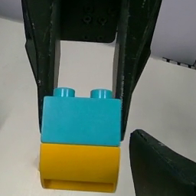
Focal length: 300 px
<question>Check the length of the orange brick at (79,169).</question>
<answer>In the real world, the longest dimension of the orange brick at (79,169) is about 3.1 cm.</answer>
